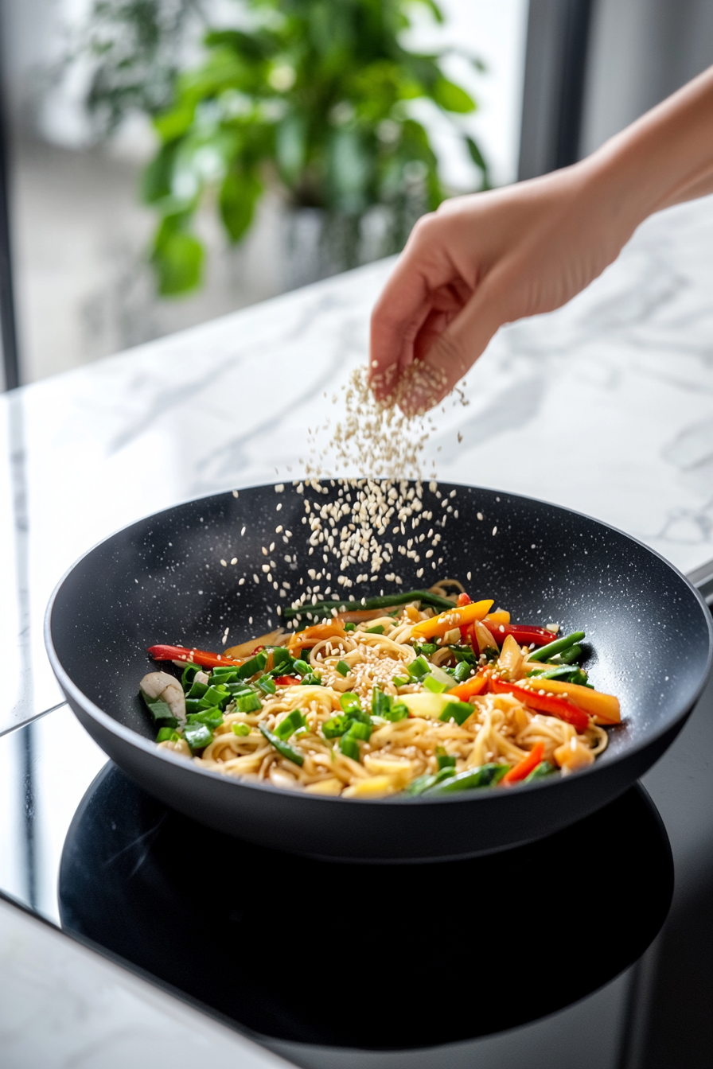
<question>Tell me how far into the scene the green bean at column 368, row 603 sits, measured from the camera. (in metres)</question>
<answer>0.861 metres.</answer>
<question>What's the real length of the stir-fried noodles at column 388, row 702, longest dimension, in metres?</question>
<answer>0.200 metres.</answer>
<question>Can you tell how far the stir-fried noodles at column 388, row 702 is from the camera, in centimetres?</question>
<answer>74.0 centimetres.</answer>
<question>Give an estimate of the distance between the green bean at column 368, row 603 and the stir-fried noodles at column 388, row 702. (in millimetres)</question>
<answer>126 millimetres.</answer>
